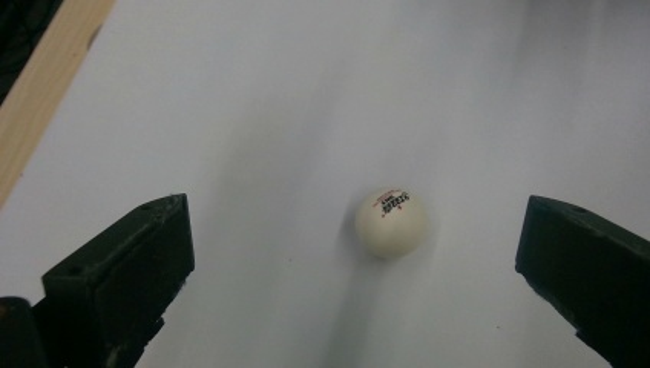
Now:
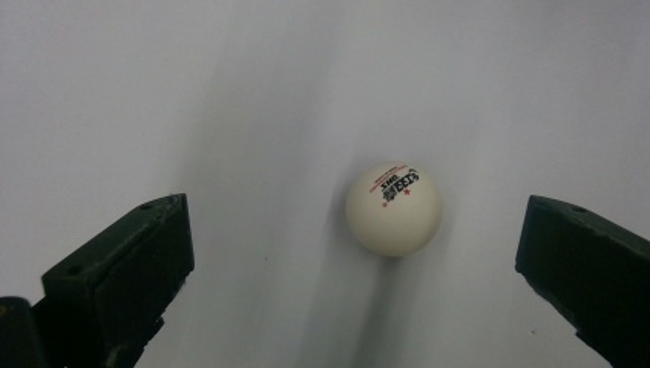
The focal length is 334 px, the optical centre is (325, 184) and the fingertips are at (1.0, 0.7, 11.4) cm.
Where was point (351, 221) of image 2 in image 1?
[358, 230]
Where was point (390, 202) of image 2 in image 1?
[387, 214]
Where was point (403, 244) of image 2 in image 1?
[398, 247]
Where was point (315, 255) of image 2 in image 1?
[327, 259]
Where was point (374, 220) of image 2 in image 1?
[375, 227]
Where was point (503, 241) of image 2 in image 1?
[481, 247]
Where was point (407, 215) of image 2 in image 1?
[400, 224]
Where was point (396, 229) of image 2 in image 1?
[392, 234]
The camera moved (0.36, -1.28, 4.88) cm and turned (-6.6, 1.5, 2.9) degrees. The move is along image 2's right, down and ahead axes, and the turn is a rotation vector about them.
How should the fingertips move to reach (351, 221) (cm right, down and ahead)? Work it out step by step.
In image 1: (358, 230)
Lens distortion: small
Corrected for the turn = (358, 230) rotated by (6.6, -1.5, -2.9) degrees = (350, 190)
Parallax in y = 190 − 221 = -31 px
Pixels from centre = 190 − 184 = 6 px
Depth = (focal length × move down − pixels from centre × move ahead) / parallax = (334 × (-1.28) − 6 × 4.88) / (-31) = (-427.52 − 29.28) / (-31) = -456.8 / (-31) = 14.7 cm
Right of the camera = (x − centre x) × depth / focal length = (351 − 325) × 14.7 / 334 = 1.1 cm
Down from the camera = (y − centre y) × depth / focal length = (221 − 184) × 14.7 / 334 = 1.6 cm
Offset = (right, down, depth) − fingertips = (1.1, 1.6, 14.7) − (1.0, 0.7, 11.4) = (0.1, 0.9, 3.3) cm
Between the fingers? no
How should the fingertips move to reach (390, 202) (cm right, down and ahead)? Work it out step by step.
In image 1: (387, 214)
Lens distortion: small
Corrected for the turn = (387, 214) rotated by (6.6, -1.5, -2.9) degrees = (378, 172)
Parallax in y = 172 − 202 = -30 px
Pixels from centre = 172 − 184 = -12 px
Depth = (focal length × move down − pixels from centre × move ahead) / parallax = (334 × (-1.28) − (-12) × 4.88) / (-30) = (-427.52 − (-58.56)) / (-30) = -368.96 / (-30) = 12.3 cm
Right of the camera = (x − centre x) × depth / focal length = (390 − 325) × 12.3 / 334 = 2.4 cm
Down from the camera = (y − centre y) × depth / focal length = (202 − 184) × 12.3 / 334 = 0.7 cm
Offset = (right, down, depth) − fingertips = (2.4, 0.7, 12.3) − (1.0, 0.7, 11.4) = (1.4, 0.0, 0.9) cm
Between the fingers? maybe
